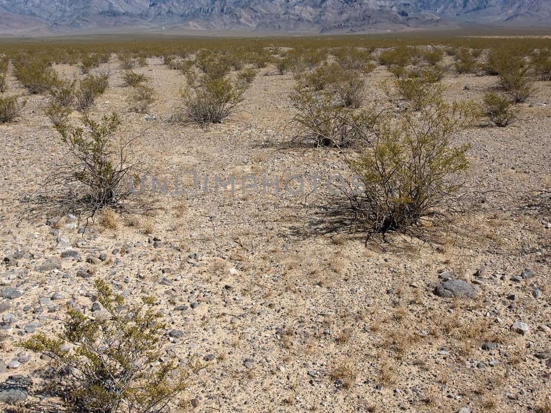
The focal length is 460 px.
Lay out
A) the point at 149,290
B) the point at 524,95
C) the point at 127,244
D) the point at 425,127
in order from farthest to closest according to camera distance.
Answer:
1. the point at 524,95
2. the point at 425,127
3. the point at 127,244
4. the point at 149,290

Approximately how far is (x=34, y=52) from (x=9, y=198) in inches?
1300

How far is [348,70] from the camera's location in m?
20.7

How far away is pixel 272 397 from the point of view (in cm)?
386

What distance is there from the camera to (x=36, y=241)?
599 cm

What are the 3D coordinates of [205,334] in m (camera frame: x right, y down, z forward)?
(-0.69, 1.24, 4.56)

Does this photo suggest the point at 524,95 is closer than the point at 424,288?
No

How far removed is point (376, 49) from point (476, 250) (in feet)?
121

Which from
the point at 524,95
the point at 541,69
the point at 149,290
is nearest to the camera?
the point at 149,290

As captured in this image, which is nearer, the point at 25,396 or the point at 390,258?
the point at 25,396

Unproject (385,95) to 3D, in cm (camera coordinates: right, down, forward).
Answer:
(385, -390, 1640)

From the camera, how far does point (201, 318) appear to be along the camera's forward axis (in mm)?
4793

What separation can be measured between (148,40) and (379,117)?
74630 mm

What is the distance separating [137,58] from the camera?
102 feet

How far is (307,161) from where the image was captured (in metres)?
9.39

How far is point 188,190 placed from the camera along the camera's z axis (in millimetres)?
8021

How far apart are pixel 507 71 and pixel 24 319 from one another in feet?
59.2

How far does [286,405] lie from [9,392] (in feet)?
7.24

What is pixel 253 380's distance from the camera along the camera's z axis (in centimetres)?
403

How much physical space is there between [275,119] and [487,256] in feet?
26.5

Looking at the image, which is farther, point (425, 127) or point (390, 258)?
point (425, 127)

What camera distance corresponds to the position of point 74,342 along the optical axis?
3.73m

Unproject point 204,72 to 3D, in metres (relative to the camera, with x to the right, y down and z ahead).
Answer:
(-3.52, -6.66, 22.46)
